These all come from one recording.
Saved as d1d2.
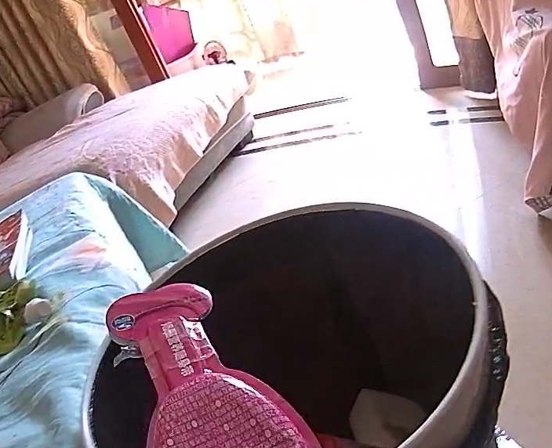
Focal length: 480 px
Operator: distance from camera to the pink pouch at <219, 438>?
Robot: 0.11 metres
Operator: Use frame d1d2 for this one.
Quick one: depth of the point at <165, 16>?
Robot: 3.26 metres
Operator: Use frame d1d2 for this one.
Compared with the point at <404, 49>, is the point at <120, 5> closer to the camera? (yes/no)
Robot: Yes
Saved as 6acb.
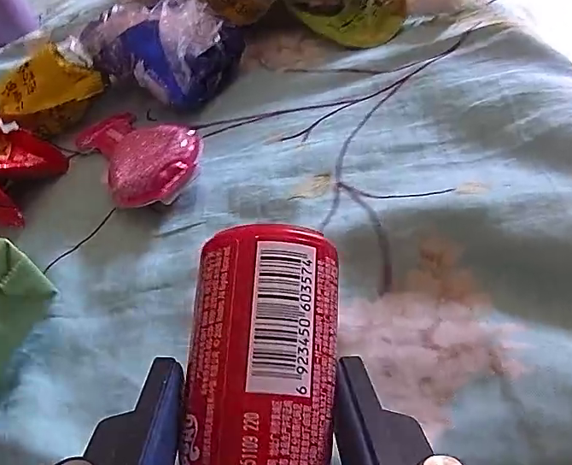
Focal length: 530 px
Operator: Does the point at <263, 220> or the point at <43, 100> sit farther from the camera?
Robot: The point at <43, 100>
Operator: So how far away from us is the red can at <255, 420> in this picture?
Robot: 0.10 metres
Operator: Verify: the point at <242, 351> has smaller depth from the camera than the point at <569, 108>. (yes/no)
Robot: Yes
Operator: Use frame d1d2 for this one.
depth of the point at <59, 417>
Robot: 0.23 metres
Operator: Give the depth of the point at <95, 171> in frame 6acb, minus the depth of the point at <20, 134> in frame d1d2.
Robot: -2.14 metres
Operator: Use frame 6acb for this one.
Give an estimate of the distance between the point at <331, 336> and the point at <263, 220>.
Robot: 0.09 metres
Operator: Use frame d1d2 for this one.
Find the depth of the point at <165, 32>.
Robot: 3.23 metres
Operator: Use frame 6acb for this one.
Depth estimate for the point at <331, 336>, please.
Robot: 0.11 metres
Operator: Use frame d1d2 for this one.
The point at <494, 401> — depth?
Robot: 0.17 metres
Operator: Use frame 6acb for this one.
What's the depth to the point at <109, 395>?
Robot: 0.16 metres
